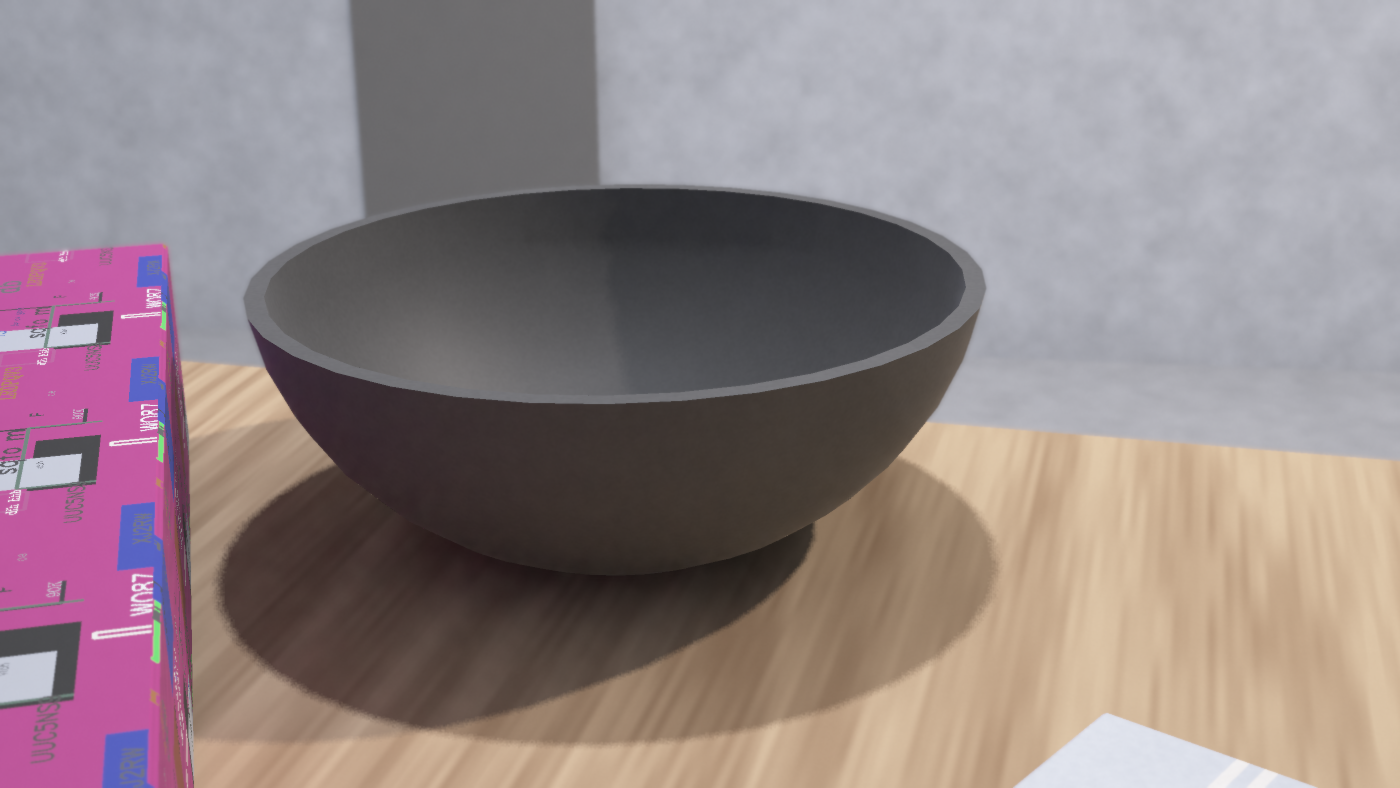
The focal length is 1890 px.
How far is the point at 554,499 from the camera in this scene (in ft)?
0.798

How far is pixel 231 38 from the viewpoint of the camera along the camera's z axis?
2665 millimetres

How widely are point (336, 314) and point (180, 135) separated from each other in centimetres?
254.6

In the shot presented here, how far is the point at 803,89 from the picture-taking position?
2.579 metres

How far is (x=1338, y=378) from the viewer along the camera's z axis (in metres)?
2.584

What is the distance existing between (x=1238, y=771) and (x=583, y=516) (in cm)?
10.6

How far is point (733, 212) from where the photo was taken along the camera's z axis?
1.081 feet

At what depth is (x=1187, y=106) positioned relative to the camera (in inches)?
99.08

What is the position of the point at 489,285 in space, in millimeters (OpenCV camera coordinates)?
(-36, -19, 327)

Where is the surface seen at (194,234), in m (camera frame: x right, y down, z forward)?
(-0.743, -0.234, 2.778)

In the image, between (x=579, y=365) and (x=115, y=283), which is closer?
(x=115, y=283)

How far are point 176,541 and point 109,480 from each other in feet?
0.069

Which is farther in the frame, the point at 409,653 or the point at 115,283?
the point at 115,283

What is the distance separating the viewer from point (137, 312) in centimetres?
27.9

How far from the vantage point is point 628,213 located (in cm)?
33.3

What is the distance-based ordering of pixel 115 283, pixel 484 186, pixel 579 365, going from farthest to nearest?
pixel 484 186
pixel 579 365
pixel 115 283

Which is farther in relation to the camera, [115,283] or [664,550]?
[115,283]

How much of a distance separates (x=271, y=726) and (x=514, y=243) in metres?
0.118

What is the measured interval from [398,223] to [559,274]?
0.031 metres

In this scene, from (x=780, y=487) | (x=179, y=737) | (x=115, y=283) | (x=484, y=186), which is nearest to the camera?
(x=179, y=737)

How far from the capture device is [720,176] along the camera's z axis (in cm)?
263.8

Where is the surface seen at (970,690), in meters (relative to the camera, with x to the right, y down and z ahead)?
(0.035, 0.038, 0.243)

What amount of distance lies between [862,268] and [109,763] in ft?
0.589
